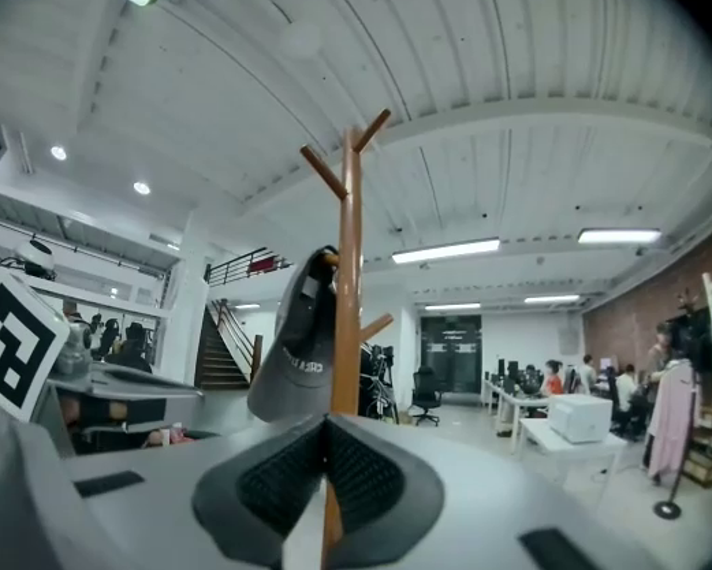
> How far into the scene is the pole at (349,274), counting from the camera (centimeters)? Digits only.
26.0
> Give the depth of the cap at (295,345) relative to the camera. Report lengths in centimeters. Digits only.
30.4
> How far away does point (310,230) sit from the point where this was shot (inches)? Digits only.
106.7
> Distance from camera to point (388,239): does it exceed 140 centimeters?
Yes
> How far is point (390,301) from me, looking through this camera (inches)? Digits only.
168.1
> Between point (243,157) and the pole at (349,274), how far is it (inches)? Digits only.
77.8
